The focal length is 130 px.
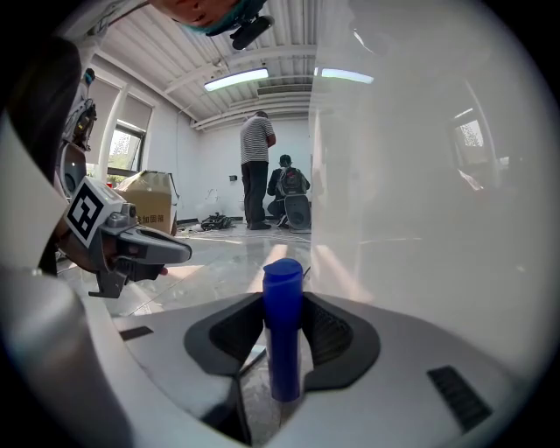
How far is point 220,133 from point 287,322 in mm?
4066

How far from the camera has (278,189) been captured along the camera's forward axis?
173.2 centimetres

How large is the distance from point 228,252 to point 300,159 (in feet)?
8.895

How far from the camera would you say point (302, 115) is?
2589 millimetres

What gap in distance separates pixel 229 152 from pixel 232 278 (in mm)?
3371

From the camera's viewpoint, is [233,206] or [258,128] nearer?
[258,128]

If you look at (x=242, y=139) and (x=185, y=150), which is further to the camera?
(x=185, y=150)

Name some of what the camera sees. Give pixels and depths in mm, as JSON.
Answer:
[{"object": "blue bottle", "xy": [283, 328], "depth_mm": 75}]

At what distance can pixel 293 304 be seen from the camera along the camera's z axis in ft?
0.250

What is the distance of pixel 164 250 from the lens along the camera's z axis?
0.446 feet

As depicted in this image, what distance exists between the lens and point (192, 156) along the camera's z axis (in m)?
2.731

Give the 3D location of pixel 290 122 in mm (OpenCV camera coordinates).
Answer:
(132, -2460, 2700)

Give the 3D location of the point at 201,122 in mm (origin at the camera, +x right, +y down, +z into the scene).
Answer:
(-2010, -2472, 2423)

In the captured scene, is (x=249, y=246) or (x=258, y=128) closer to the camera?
(x=249, y=246)

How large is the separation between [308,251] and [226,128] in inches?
148.18

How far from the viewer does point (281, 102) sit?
222.9cm

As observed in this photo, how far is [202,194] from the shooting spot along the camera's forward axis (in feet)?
10.022

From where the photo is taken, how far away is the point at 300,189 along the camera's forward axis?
1697mm
